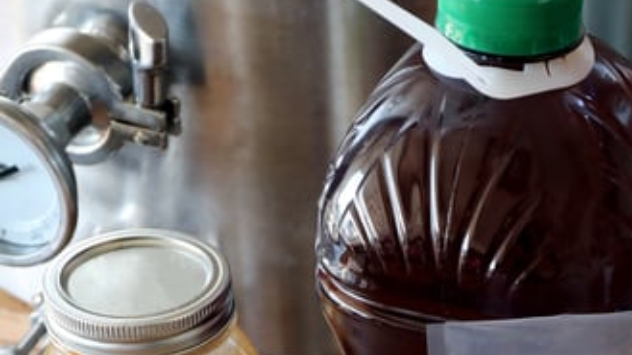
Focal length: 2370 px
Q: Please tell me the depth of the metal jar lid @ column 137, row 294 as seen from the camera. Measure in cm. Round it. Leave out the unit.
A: 88
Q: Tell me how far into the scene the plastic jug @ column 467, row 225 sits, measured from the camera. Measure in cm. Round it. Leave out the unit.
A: 85
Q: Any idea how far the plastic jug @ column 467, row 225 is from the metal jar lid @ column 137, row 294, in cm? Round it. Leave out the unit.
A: 13
